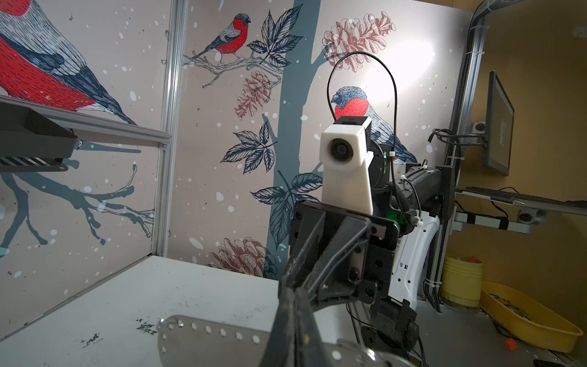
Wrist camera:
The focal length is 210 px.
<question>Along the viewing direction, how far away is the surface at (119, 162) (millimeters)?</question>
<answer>approx. 628 mm</answer>
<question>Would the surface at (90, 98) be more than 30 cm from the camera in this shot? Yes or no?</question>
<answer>yes</answer>
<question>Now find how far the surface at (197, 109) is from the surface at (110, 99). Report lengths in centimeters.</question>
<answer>approx. 24.8 cm</answer>
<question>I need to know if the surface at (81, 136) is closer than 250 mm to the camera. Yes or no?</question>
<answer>no</answer>
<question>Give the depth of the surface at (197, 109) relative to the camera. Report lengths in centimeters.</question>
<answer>approx. 76.9 cm</answer>
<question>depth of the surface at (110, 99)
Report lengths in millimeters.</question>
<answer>approx. 577 mm</answer>
